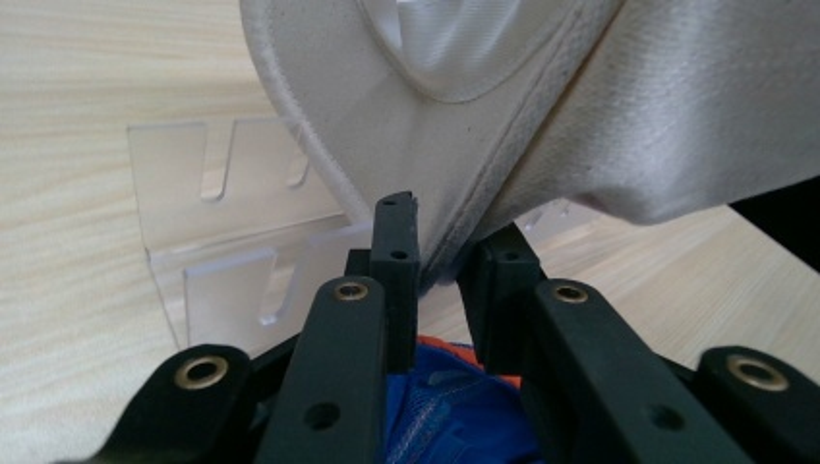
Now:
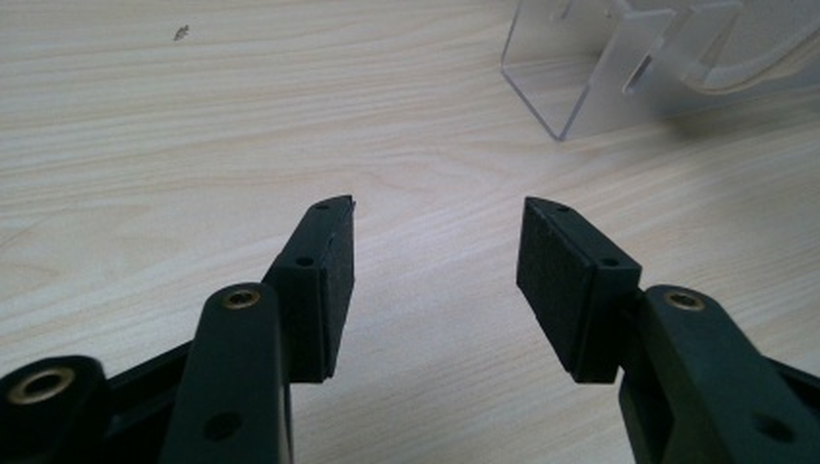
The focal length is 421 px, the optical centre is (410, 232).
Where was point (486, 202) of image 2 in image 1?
out of view
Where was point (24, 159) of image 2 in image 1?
out of view
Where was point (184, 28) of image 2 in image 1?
out of view
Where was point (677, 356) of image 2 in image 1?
on the gripper
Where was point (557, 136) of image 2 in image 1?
hidden
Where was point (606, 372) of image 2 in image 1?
on the gripper
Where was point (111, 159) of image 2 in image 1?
out of view
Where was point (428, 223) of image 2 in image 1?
out of view
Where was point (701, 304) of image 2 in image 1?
on the gripper
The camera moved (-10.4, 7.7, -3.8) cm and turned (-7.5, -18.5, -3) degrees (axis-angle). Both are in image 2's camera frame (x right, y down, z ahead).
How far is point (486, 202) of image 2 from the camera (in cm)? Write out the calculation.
Match in image 1: out of view, so can't triangulate
Depth by eye ≈ 19.1 cm
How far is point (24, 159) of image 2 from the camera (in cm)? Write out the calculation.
Match in image 1: out of view, so can't triangulate
Depth by eye ≈ 17.5 cm
